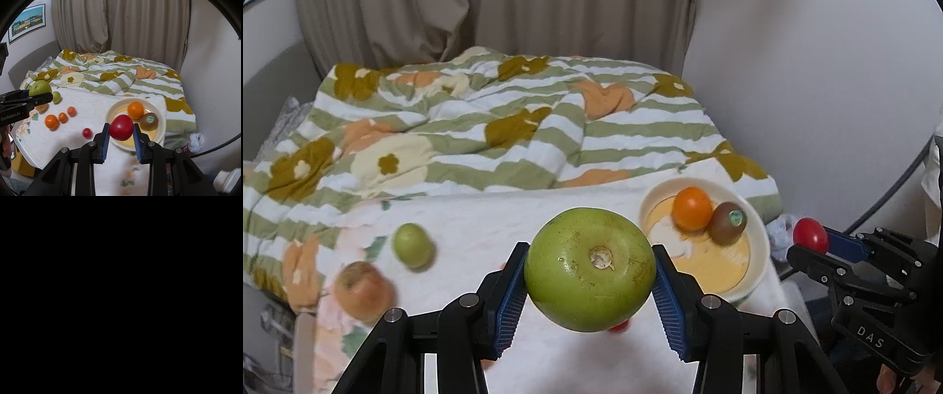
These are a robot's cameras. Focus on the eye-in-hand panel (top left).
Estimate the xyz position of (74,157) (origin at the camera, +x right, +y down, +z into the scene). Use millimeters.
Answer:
(-39, 46, 61)

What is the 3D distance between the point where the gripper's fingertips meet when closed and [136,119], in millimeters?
182

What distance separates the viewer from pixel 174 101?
20.35 inches

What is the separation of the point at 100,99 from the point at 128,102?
0.401ft

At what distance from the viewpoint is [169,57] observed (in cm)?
114.0

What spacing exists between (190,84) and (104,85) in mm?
897

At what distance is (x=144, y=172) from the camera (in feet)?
0.66

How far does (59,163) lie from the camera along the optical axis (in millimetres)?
49

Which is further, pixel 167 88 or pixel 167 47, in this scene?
pixel 167 47

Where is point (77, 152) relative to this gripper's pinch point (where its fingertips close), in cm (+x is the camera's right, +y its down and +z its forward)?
(-4.0, 0.7, -6.3)

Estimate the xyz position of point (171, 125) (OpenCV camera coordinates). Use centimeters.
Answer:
(27.7, 12.5, 44.1)

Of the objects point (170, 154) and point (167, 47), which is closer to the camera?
point (170, 154)

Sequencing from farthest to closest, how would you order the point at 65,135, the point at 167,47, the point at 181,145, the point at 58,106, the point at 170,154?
the point at 167,47 > the point at 181,145 > the point at 58,106 > the point at 65,135 > the point at 170,154

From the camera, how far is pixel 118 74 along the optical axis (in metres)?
0.81

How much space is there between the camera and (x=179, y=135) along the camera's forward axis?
1.552 ft

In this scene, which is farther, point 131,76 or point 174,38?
point 174,38

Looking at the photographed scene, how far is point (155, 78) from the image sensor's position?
2.725ft

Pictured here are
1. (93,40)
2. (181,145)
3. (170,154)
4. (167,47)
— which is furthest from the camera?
(93,40)

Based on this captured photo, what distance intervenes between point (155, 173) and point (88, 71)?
1.02 m

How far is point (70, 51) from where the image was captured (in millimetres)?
1000

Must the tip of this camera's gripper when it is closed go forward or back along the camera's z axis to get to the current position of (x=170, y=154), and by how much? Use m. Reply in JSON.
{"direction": "back", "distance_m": 0.067}

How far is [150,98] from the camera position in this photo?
393mm

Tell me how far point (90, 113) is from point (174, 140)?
1.762 ft

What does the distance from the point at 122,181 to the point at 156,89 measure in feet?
2.26

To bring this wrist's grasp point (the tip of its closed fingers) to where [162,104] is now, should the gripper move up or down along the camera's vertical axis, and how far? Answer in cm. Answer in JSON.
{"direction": "up", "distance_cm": 3.2}

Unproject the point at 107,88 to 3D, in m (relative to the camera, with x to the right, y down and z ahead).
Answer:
(-0.095, -0.103, 0.624)

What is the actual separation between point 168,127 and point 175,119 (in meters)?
0.06
